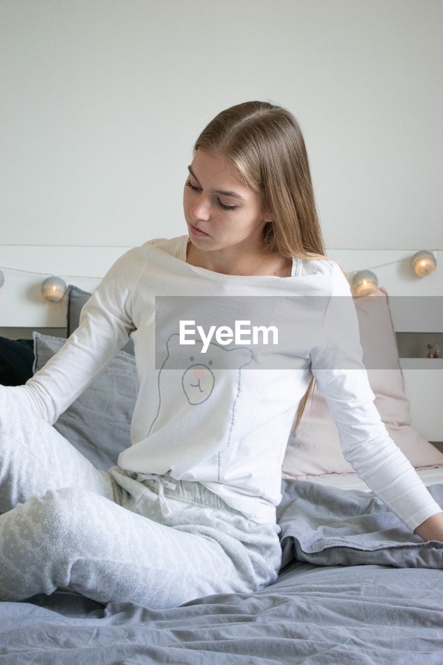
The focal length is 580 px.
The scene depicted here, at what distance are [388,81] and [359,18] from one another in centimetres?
23

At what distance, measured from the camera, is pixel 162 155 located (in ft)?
6.59

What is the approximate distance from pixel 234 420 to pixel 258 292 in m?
0.25

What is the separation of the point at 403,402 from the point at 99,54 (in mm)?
1513

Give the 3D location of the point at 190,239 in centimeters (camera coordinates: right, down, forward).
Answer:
(-6, -18, 111)

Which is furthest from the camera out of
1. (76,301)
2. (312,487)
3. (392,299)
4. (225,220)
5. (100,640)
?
(392,299)

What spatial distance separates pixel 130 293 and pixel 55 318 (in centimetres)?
85

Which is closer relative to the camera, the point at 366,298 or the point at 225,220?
the point at 225,220

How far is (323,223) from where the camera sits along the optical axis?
84.7 inches

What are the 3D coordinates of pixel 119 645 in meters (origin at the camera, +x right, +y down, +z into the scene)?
(-0.12, 0.36, 0.66)

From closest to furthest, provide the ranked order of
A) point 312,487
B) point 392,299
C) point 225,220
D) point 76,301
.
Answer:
point 225,220 < point 312,487 < point 76,301 < point 392,299

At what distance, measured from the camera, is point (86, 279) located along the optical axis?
1931 mm

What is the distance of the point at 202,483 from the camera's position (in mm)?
1014

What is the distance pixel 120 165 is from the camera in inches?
78.4

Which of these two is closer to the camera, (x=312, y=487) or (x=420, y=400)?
(x=312, y=487)

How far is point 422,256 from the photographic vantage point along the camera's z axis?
80.6 inches

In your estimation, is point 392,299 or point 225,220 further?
point 392,299

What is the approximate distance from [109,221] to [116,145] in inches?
10.1

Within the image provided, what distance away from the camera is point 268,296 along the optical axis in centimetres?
109

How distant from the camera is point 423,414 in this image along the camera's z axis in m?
2.05

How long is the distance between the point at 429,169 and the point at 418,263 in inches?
14.5

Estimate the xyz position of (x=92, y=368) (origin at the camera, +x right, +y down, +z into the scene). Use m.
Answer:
(-0.25, 0.07, 1.15)

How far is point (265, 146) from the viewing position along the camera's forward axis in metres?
1.04
